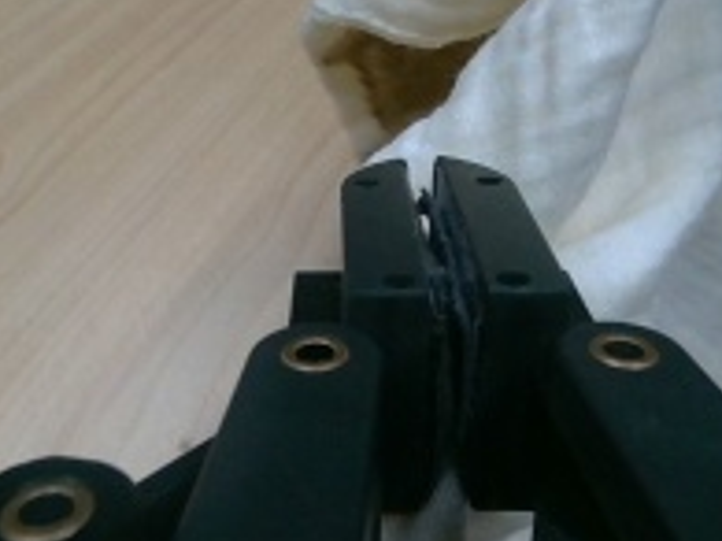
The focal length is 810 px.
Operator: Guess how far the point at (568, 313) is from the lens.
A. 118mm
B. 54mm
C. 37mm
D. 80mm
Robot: D.
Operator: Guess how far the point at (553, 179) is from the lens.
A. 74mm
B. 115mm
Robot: B.
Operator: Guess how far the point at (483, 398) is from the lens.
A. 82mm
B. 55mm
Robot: A.
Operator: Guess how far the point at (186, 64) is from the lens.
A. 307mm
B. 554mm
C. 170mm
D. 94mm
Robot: A.
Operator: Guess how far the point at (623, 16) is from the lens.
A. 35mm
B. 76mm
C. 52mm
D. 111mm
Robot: D.
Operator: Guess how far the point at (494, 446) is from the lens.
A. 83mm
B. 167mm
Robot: A.
